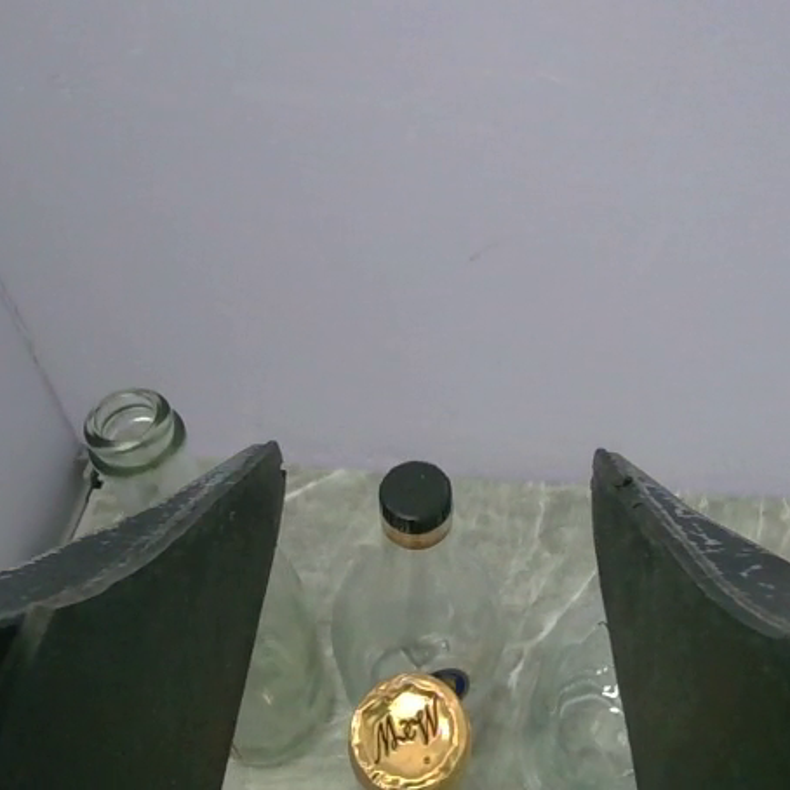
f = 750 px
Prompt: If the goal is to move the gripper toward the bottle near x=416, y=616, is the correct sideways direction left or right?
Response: left

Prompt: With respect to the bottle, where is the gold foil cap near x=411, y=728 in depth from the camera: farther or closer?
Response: closer

